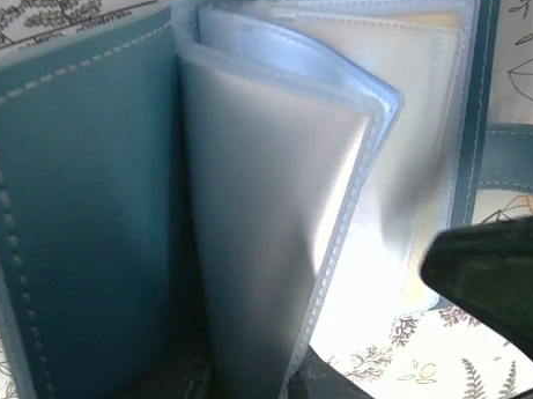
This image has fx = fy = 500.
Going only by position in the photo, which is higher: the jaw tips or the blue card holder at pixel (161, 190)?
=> the blue card holder at pixel (161, 190)
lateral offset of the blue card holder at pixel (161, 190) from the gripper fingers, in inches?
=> left by 0.7
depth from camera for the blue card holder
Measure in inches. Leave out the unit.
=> 4.0
